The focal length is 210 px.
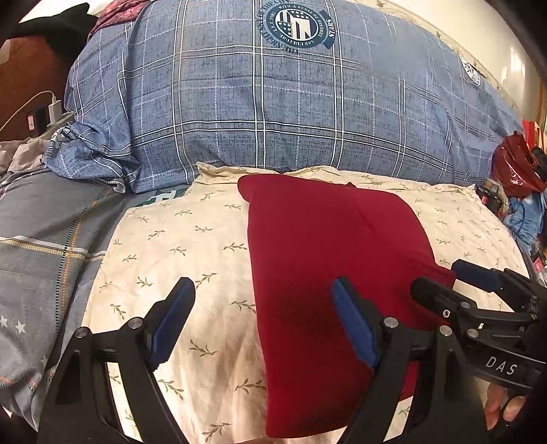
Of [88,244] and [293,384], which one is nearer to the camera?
[293,384]

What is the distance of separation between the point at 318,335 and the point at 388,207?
0.160m

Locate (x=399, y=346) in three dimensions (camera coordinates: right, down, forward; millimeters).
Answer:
(47, 43, 53)

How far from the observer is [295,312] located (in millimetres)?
131

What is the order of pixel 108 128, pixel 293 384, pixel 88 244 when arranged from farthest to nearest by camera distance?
1. pixel 108 128
2. pixel 88 244
3. pixel 293 384

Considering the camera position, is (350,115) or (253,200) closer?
(253,200)

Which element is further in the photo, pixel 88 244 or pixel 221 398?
pixel 88 244

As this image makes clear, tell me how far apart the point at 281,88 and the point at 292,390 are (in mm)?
406

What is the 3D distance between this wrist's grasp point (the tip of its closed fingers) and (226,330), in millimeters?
73

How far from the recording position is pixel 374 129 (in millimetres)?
345

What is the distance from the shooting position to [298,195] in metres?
0.209

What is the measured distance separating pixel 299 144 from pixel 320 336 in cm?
32.2

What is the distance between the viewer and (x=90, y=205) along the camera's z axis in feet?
0.842

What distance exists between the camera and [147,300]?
7.11 inches

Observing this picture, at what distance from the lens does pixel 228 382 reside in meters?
0.128

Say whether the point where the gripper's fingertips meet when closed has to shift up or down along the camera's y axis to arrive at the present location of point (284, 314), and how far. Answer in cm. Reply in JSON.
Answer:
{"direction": "down", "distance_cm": 2.5}

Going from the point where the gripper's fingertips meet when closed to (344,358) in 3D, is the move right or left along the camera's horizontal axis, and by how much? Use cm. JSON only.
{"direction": "right", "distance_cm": 5.2}

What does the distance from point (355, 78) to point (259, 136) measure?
9.03 inches

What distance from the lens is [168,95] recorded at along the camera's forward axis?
11.98 inches

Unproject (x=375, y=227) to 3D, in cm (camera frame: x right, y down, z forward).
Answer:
(10.9, 0.3, 18.4)

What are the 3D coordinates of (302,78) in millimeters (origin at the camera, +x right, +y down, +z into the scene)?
(71, -266, 312)

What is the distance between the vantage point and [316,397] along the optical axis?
0.305ft

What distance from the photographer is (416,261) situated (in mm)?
146

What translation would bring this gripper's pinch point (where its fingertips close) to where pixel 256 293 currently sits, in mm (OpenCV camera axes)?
(-5, 15, 12)

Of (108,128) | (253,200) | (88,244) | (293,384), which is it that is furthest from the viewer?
(108,128)

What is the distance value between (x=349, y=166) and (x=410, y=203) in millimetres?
142

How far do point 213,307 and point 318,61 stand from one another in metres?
0.425
